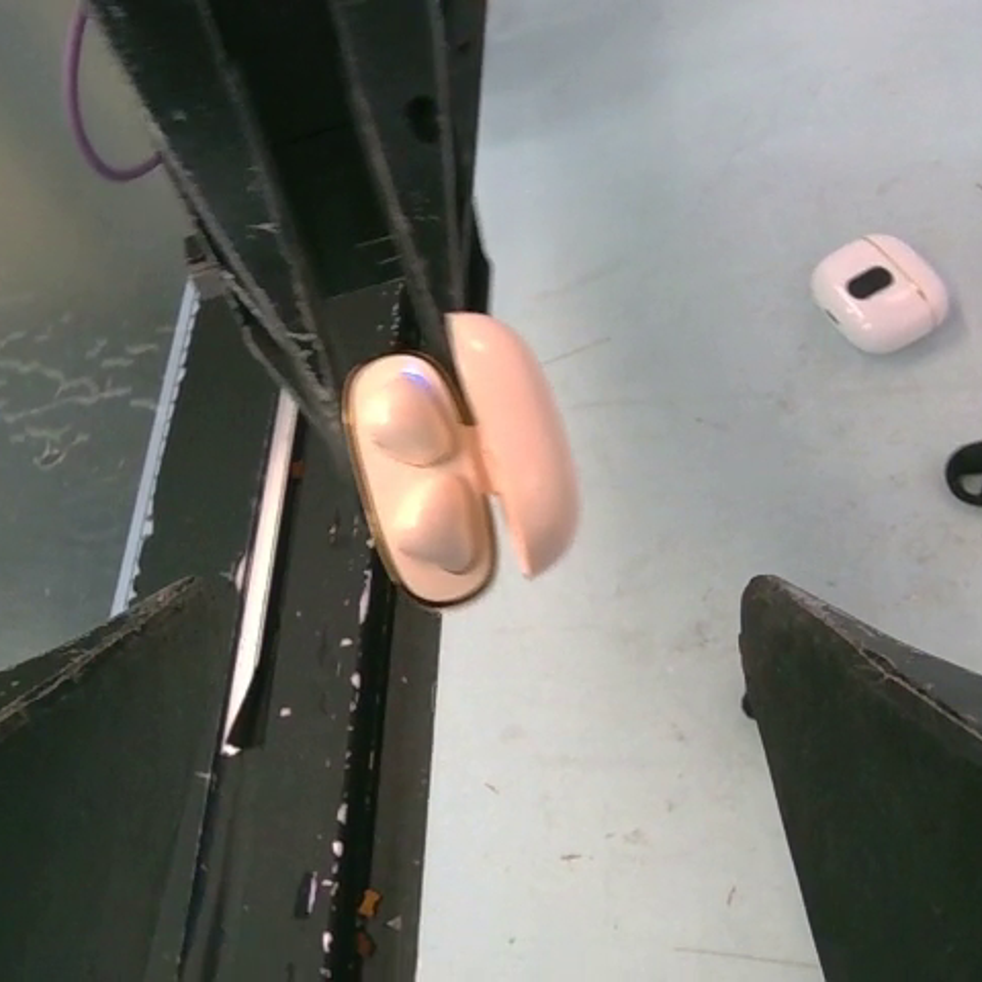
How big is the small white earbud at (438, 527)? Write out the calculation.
Physical size ≈ 1.7 cm
Opposite edges: (425, 561), (460, 478)
Size in the image = √((460 - 425)² + (561 - 478)²) = 90 px
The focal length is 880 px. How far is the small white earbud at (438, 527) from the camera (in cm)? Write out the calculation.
Distance from the camera = focal length · physical size / size in the image = 880 · 1.7 / 90 = 16.6 cm
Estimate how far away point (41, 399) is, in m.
0.48
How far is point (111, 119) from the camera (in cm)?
57.9
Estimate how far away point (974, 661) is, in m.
0.32
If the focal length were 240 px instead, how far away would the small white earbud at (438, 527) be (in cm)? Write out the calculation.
Distance from the camera = focal length · physical size / size in the image = 240 · 1.7 / 90 = 4.5 cm
